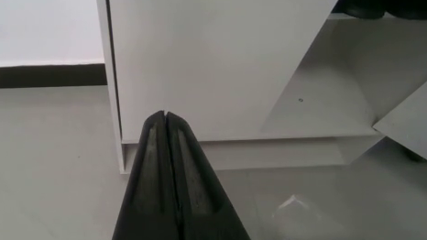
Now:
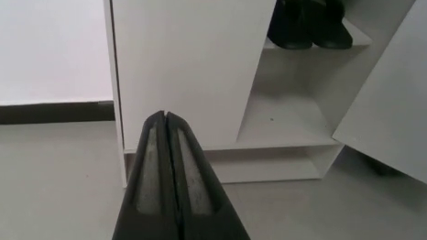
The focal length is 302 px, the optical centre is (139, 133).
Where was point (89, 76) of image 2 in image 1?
[77, 34]
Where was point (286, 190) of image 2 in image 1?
[305, 178]
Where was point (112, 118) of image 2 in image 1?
[106, 83]
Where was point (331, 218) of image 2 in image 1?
[353, 214]
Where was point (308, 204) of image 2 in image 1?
[329, 197]
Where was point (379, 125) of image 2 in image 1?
out of view
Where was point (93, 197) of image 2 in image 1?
[84, 184]
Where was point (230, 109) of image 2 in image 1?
[258, 99]
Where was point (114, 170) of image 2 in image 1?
[109, 151]
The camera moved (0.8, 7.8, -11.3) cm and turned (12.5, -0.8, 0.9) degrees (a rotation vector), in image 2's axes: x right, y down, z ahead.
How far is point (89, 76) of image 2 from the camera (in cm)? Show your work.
In image 1: (77, 34)
Lens distortion: small
Without the rotation = (77, 34) rotated by (-12.5, 0.8, -0.9) degrees = (83, 104)
Parallax in y = 104 − 76 = 28 px
Pixels from centre = 104 − 133 = -29 px
Depth = (focal length × move down − pixels from centre × move ahead) ÷ parallax = (302 × 7.8 − (-29) × (-11.3)) ÷ 28 = (2355.6 − 327.7) ÷ 28 = 2027.9 ÷ 28 = 72.4 cm
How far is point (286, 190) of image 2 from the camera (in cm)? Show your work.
In image 1: (305, 178)
Lens distortion: small
Without the rotation = (305, 178) rotated by (-12.5, 0.8, -0.9) degrees = (322, 247)
Parallax in y = 247 − 190 = 57 px
Pixels from centre = 247 − 133 = 114 px
Depth = (focal length × move down − pixels from centre × move ahead) ÷ parallax = (302 × 7.8 − 114 × (-11.3)) ÷ 57 = (2355.6 − (-1288.2)) ÷ 57 = 3643.8 ÷ 57 = 63.9 cm
